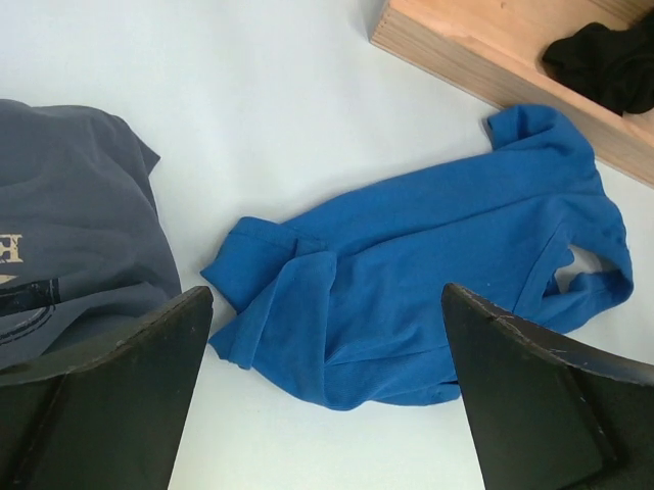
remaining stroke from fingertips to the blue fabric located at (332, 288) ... 0.11 m
